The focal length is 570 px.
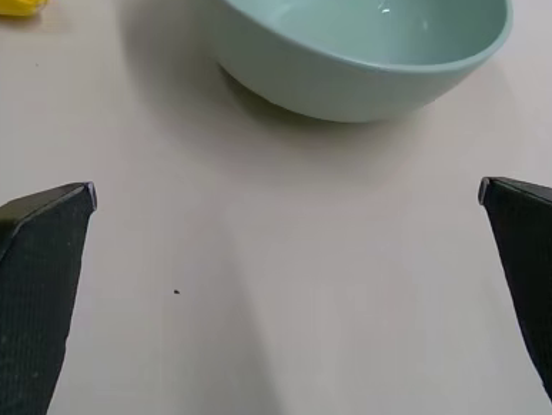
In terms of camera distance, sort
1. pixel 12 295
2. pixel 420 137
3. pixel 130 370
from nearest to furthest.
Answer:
pixel 12 295 < pixel 130 370 < pixel 420 137

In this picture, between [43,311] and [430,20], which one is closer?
[43,311]

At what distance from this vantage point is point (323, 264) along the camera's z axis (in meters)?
0.20

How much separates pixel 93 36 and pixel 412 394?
185 millimetres

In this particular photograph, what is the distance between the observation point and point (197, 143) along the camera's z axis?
21.3 centimetres

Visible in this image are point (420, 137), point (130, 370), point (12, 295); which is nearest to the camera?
point (12, 295)

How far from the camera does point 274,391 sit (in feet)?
0.56

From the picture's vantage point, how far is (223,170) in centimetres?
20.8

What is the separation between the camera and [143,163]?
0.20 metres

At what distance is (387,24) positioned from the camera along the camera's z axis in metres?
0.26

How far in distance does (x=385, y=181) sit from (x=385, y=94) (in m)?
0.04

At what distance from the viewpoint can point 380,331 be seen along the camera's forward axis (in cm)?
18.6

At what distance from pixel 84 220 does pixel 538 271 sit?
0.248 feet

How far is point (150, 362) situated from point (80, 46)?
0.442ft

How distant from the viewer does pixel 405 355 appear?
18.3cm

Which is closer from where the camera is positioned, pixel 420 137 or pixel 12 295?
pixel 12 295

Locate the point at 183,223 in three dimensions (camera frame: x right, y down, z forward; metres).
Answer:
(-0.032, 0.005, 0.193)

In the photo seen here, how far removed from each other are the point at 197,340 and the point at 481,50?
15.0 centimetres

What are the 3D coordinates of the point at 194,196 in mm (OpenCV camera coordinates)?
(-29, -4, 200)

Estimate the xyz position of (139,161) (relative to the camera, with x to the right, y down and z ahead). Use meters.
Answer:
(-0.050, -0.017, 0.203)

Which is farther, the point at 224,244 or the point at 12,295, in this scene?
the point at 224,244

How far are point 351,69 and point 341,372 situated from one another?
95 mm

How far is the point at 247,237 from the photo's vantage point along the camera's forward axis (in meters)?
0.20
